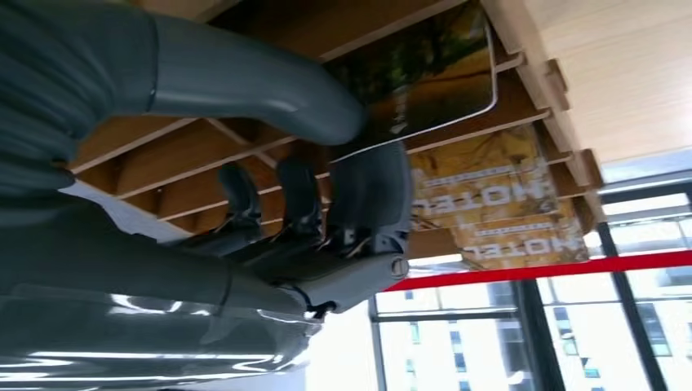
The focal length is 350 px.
<question>Does the point at [541, 259] lie beyond 10 cm of the camera?</question>
<answer>yes</answer>
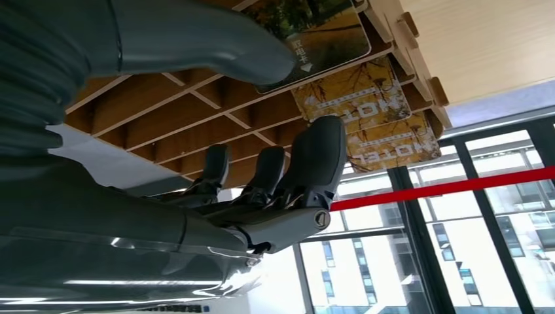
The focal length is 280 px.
<question>Does the point at [283, 139] lie beyond 10 cm of the camera?</question>
<answer>yes</answer>
